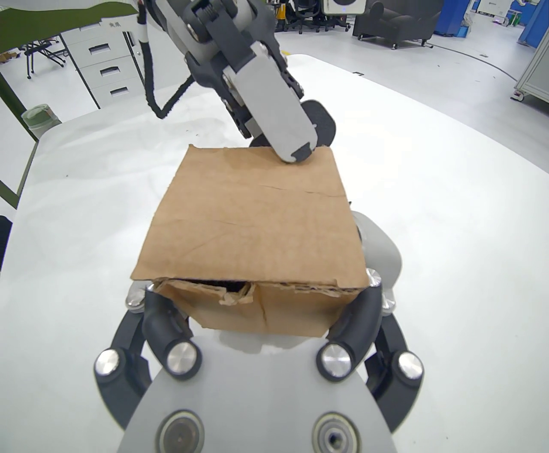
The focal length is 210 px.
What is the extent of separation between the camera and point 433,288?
15.5 centimetres

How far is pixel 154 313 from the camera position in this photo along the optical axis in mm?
73

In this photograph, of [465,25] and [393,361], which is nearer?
[393,361]

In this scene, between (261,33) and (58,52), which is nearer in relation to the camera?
(261,33)

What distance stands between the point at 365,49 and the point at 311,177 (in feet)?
12.695

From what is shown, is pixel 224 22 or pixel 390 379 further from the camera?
pixel 224 22

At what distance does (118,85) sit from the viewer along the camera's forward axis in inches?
53.76

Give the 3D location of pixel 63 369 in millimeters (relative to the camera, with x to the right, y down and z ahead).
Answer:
(-149, 111, 139)

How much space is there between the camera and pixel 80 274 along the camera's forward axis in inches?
7.23

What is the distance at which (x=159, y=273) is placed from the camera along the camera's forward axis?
73 millimetres

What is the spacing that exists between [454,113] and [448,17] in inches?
127.20

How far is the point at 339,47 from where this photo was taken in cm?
285.1

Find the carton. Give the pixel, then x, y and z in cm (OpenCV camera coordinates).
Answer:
[254,228], at (-0.5, 0.4, 8.2)

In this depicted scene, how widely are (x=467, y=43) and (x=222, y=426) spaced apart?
545.6 cm

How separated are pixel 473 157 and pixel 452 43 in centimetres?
483.9

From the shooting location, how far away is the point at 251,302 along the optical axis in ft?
0.250

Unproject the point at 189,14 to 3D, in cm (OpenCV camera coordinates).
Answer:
(-3.4, -9.1, 8.6)

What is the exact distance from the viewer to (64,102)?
217.2 cm
